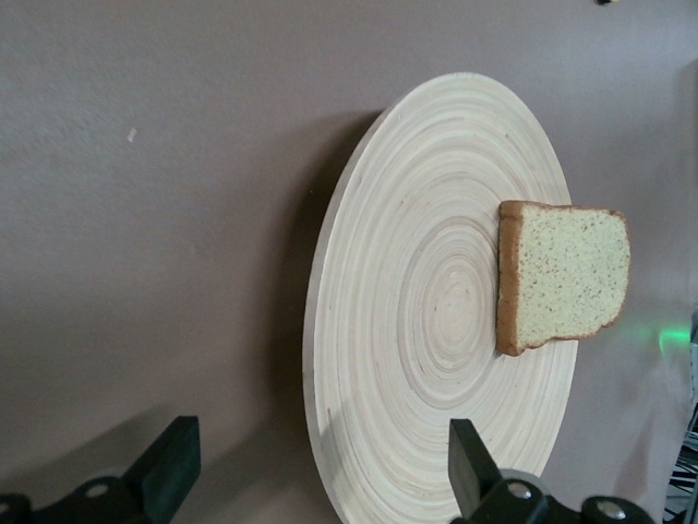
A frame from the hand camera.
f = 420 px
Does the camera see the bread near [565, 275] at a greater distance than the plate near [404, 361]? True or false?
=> True.
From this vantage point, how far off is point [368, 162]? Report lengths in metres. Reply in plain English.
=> The z-distance from the camera to point [368, 162] is 0.192 metres.
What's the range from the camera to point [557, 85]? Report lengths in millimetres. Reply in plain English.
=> Point [557, 85] sits 429 millimetres from the camera.
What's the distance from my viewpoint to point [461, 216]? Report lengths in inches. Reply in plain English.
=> The camera sees point [461, 216] at a depth of 11.3 inches.
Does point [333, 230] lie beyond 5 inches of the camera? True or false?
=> True.
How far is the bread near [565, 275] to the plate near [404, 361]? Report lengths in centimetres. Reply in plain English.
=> The distance separating the bread near [565, 275] and the plate near [404, 361] is roughly 16.7 centimetres.
